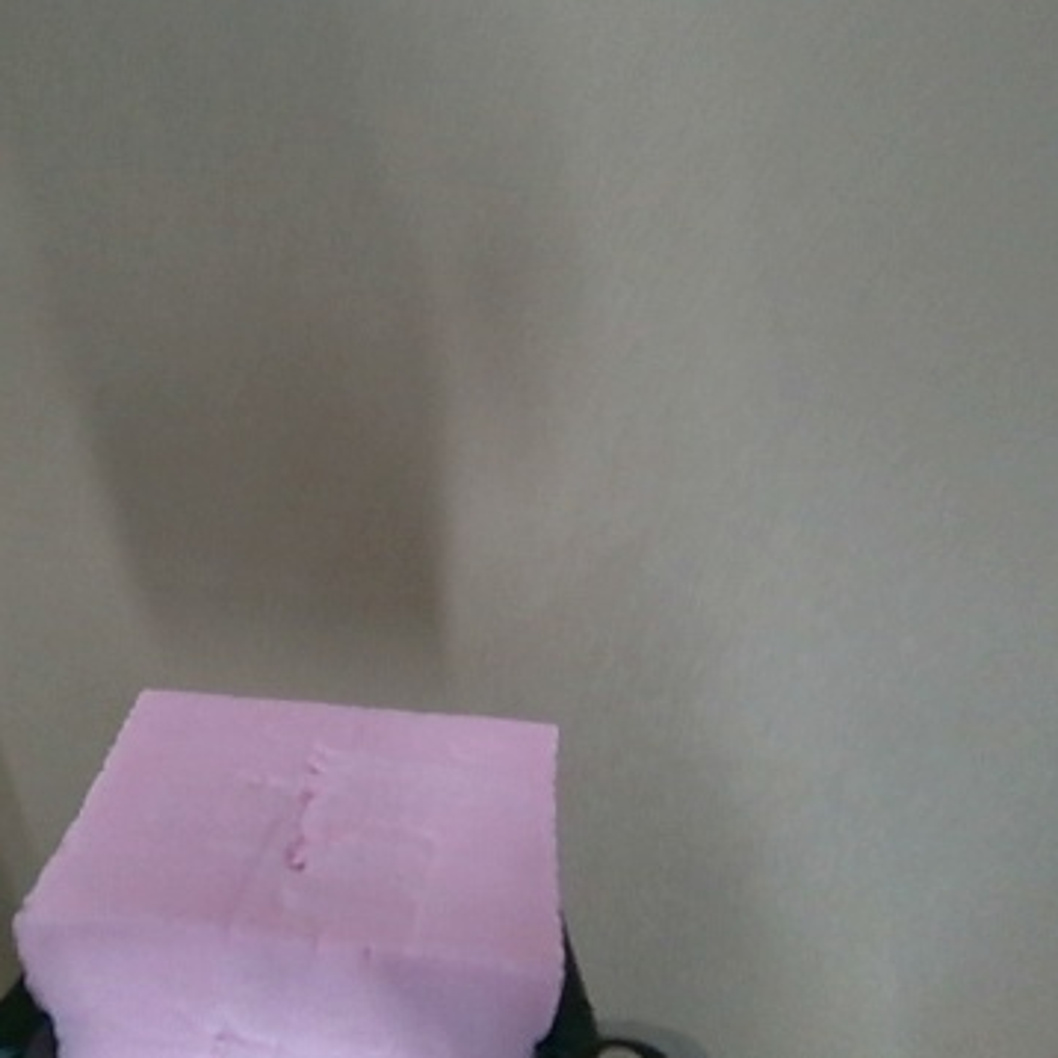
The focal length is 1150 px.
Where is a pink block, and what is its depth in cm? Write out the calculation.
Position in the image: (288, 929)
Opposite edges: (31, 979), (560, 979)
Span in pixels = 560 - 31 = 529 px
Real span: about 5.8 cm
Depth = focal length * real span / span in pixels = 1150 * 5.8 / 529 = 12.6 cm
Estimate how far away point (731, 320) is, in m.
0.23
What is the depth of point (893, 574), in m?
0.25
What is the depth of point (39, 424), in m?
0.26
